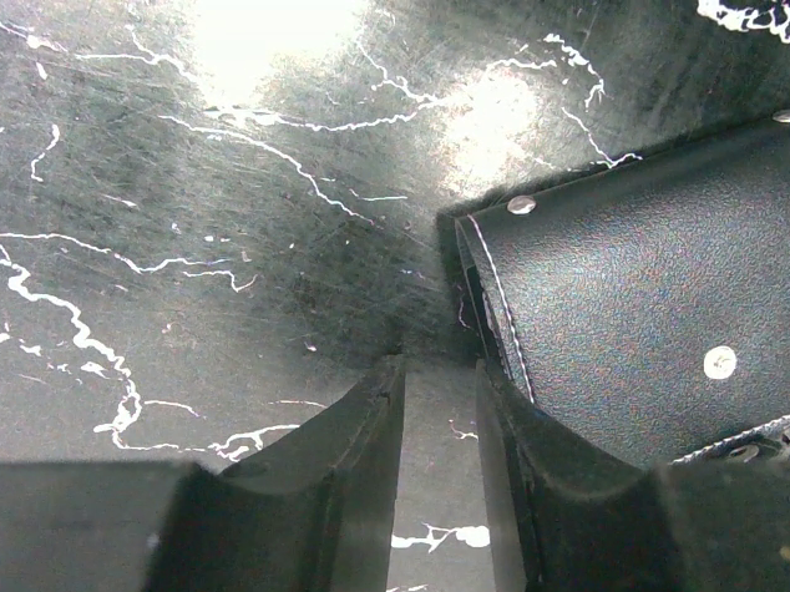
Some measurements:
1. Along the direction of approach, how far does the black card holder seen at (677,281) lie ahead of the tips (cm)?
0.6cm
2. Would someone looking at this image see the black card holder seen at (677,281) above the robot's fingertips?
yes
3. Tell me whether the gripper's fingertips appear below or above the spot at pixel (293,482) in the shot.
above
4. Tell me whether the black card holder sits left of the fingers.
no
